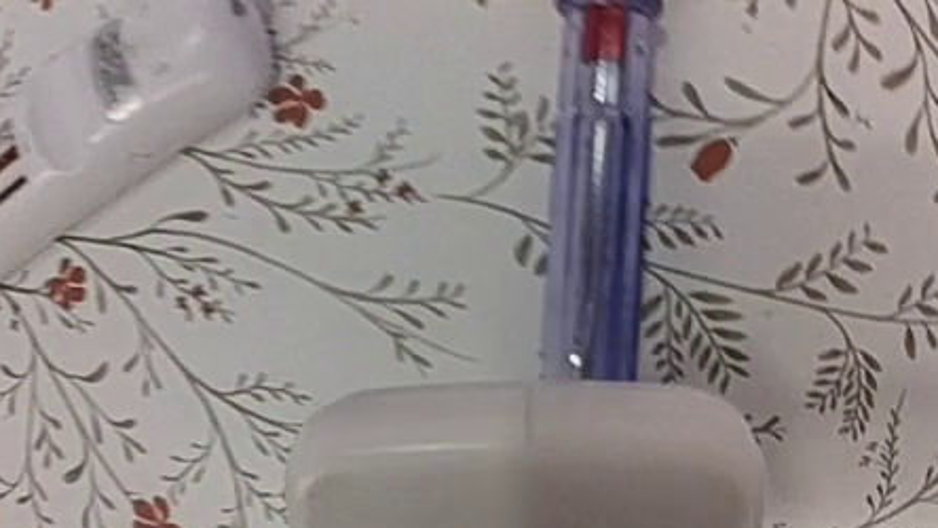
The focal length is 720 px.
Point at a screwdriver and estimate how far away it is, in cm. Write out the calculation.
Pixel: (598, 182)
Opposite edges: (561, 87), (650, 91)
Apparent size = √((650 - 561)² + (91 - 87)²) = 89 px
Actual size ≈ 1.9 cm
Distance from the camera = focal length · actual size / apparent size = 720 · 1.9 / 89 = 15.4 cm
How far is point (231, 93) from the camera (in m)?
0.160
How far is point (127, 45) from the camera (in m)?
0.151
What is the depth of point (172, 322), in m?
0.176
